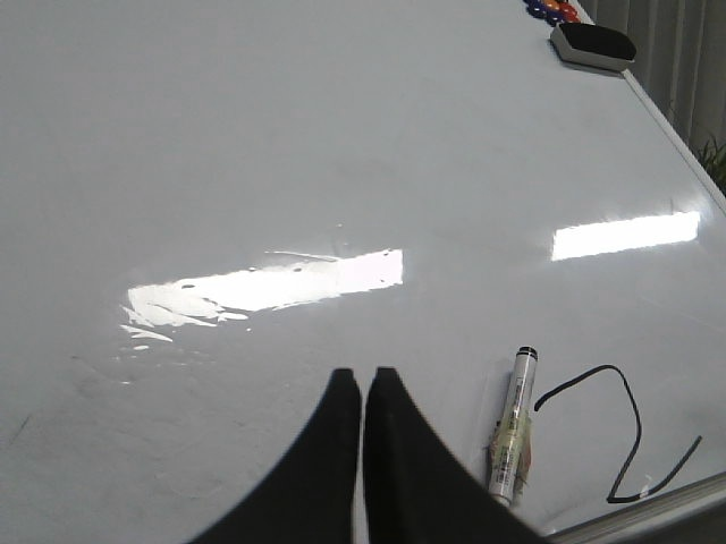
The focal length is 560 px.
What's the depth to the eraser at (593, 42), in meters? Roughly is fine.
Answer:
approximately 0.71 m
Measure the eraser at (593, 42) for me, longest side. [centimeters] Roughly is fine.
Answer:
approximately 12 cm
